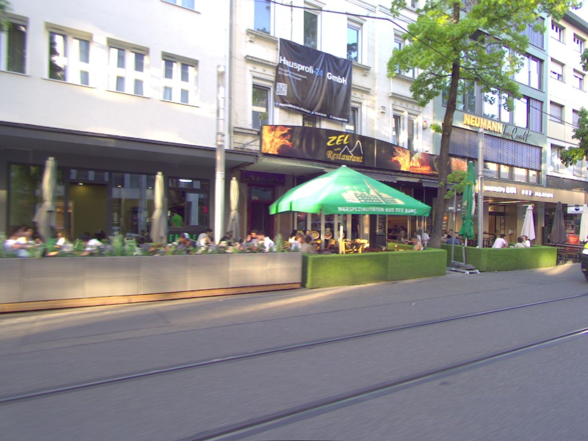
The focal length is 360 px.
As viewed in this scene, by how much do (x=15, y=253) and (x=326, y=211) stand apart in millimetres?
6572

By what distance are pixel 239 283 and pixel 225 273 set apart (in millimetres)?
384

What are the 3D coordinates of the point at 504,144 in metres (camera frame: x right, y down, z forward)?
(13.44, -4.67, 22.88)

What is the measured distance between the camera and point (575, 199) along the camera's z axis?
74.7ft

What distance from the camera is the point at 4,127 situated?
8.69 metres

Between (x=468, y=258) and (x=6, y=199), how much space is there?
50.1 feet

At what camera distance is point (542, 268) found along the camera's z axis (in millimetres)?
13396

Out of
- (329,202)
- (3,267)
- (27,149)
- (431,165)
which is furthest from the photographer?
(431,165)

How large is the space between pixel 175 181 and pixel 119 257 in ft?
25.9

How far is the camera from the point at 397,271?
1094 cm

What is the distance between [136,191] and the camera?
18.0 m

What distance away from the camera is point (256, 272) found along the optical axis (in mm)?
8671

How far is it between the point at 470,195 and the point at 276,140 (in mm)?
8562

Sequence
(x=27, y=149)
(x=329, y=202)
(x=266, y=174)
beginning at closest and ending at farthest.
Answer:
(x=329, y=202)
(x=27, y=149)
(x=266, y=174)

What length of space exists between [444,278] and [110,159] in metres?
11.2

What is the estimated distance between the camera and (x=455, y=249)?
13.8 metres

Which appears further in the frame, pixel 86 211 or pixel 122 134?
pixel 86 211

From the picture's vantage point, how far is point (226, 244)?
381 inches

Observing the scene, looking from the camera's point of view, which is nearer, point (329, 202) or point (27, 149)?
point (329, 202)

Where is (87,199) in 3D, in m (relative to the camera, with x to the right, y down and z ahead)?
(-9.56, -0.95, 16.97)

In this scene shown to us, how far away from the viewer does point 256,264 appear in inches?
340

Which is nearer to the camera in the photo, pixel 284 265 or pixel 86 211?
pixel 284 265

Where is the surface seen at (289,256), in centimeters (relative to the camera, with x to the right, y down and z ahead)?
(-12, 87, 903)
